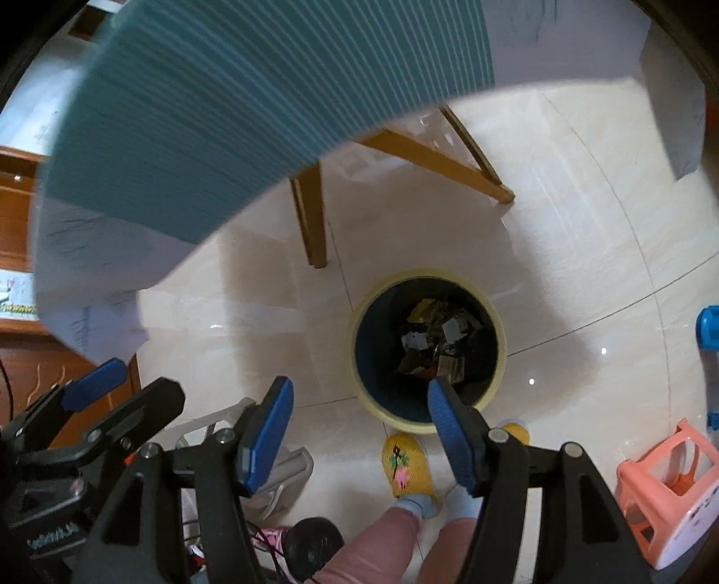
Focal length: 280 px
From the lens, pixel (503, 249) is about 54 cm away.
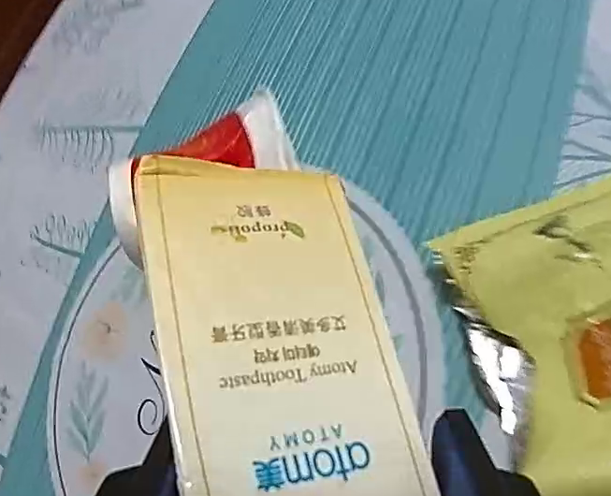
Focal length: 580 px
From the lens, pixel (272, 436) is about 10 cm away.
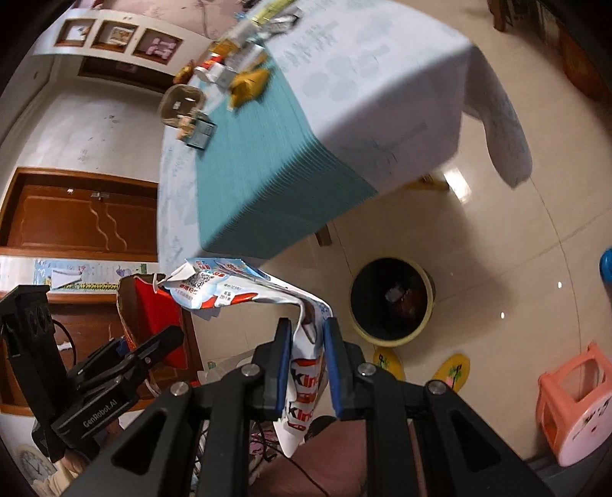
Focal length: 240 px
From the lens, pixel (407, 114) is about 17 cm away.
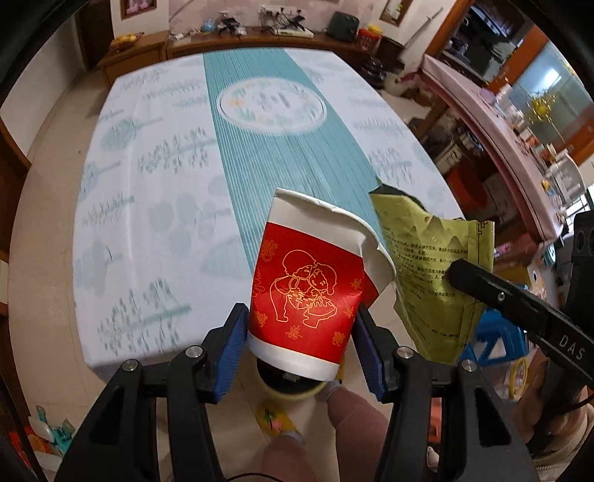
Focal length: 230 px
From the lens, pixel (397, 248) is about 14 cm away.
